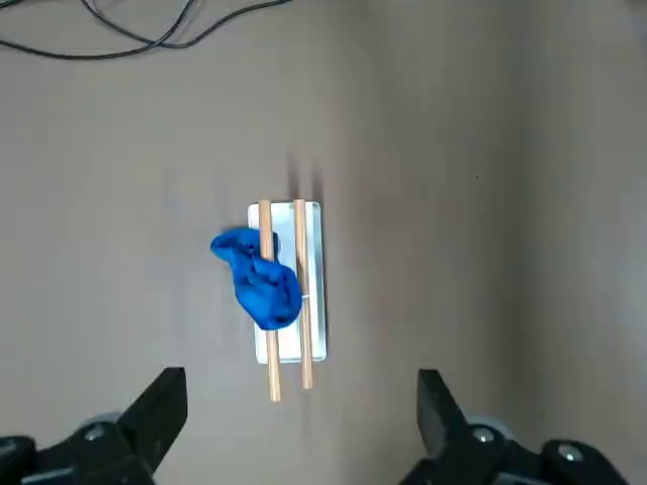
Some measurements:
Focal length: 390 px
the blue cloth at (x=268, y=290) lateral displacement from the gripper axis (cm; count left as positive) = +6.0
the blue cloth at (x=268, y=290) along-axis offset from the jaw tips (cm) = 28.0
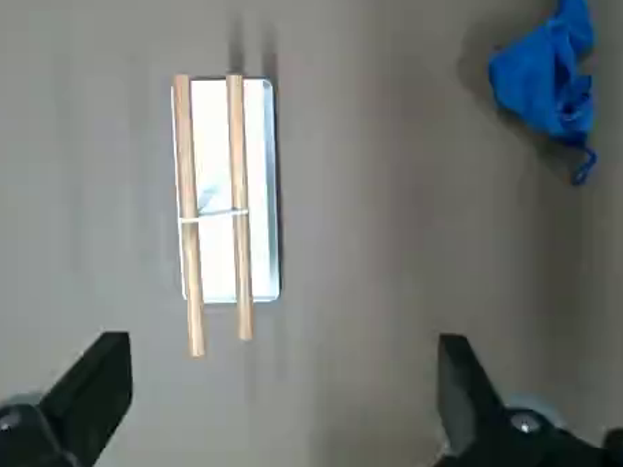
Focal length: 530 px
the blue cloth at (x=537, y=81) lateral displacement from the gripper axis (cm; positive means left) = -21.8
the blue cloth at (x=537, y=81) along-axis offset from the jaw tips (cm) = 37.9
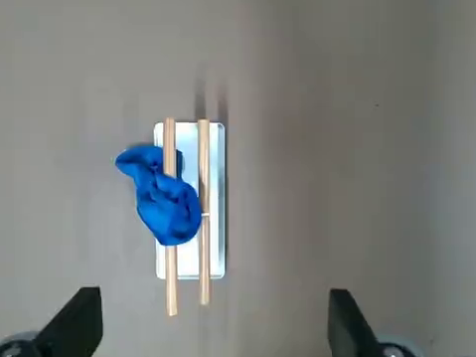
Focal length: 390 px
the blue cloth at (x=169, y=208) lateral displacement from the gripper axis (cm; use signs: + is left) = +7.5
the blue cloth at (x=169, y=208) along-axis offset from the jaw tips (cm) = 28.4
